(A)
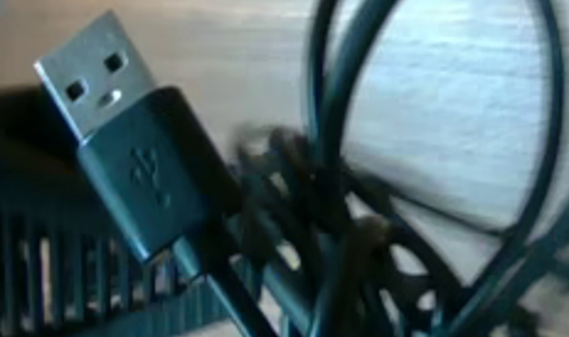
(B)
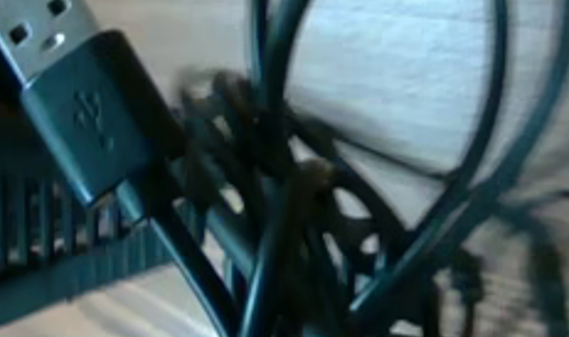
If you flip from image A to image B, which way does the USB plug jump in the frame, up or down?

Up

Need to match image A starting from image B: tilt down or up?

Up

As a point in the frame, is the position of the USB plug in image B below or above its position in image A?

Above

